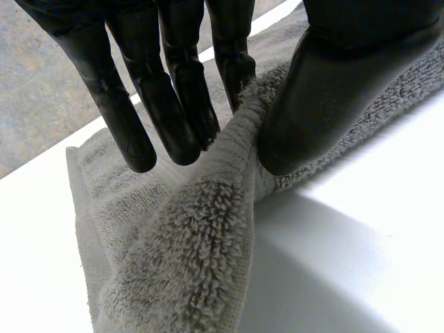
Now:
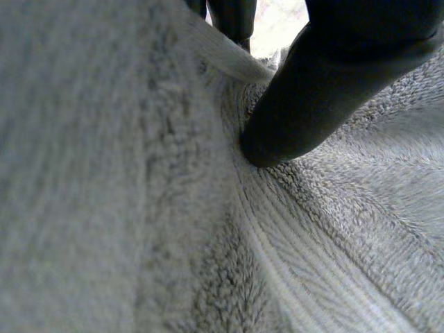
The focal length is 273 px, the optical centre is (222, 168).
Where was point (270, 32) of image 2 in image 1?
out of view
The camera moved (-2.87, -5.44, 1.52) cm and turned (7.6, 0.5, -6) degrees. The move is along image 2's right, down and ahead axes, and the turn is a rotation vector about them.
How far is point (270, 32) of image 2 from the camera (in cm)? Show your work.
Match in image 1: out of view, so can't triangulate
Depth by eye ≈ 70.9 cm
